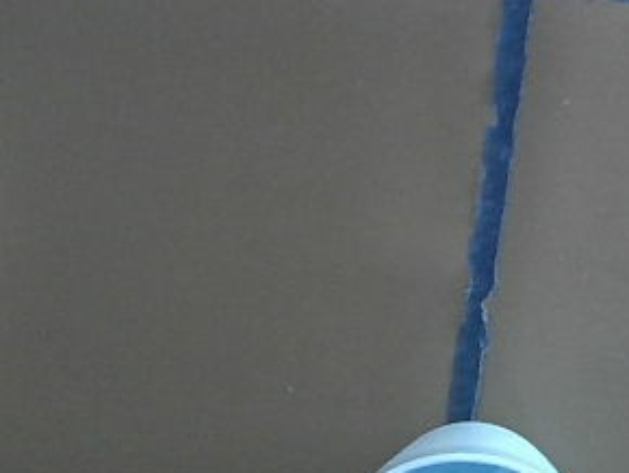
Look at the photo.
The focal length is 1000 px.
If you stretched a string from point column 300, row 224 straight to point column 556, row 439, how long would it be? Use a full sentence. The distance from point column 300, row 224 to point column 556, row 439 is 104mm.
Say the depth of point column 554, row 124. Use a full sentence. The camera is separated from point column 554, row 124 by 302mm.
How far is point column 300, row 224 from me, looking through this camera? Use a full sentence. The camera sees point column 300, row 224 at a depth of 318mm.
